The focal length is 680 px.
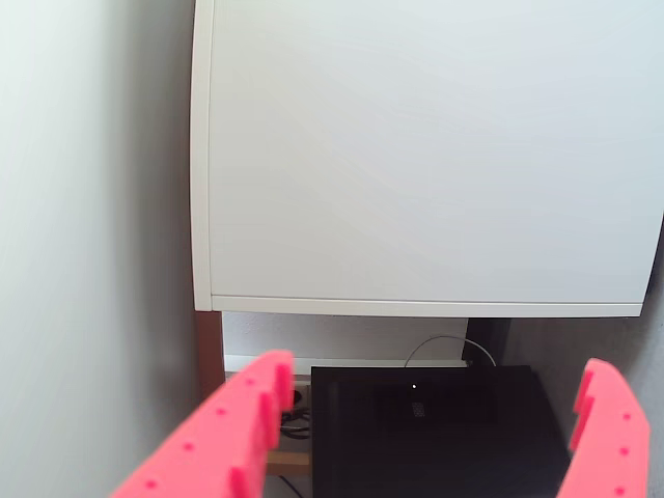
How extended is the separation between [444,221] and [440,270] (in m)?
0.04

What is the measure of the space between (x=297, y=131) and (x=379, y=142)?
2.31 inches

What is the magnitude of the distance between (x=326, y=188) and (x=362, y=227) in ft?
0.13

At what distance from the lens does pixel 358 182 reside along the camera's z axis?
1.616 feet

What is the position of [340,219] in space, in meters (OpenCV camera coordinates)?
(-0.011, -0.019, 0.501)

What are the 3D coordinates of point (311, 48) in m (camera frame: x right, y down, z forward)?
(-0.030, -0.135, 0.462)

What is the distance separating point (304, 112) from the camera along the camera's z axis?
47.4 centimetres

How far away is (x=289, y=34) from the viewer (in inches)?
18.04

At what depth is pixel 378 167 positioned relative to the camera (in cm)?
49.1

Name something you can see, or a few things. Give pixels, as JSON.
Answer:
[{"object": "black case", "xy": [436, 441]}, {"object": "white cabinet panel", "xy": [425, 156]}]

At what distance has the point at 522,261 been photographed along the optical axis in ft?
1.73

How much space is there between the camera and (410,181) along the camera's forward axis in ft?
1.63

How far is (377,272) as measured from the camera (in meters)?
0.52

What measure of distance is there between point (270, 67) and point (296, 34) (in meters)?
0.03

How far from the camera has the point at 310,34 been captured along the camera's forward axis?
18.08 inches
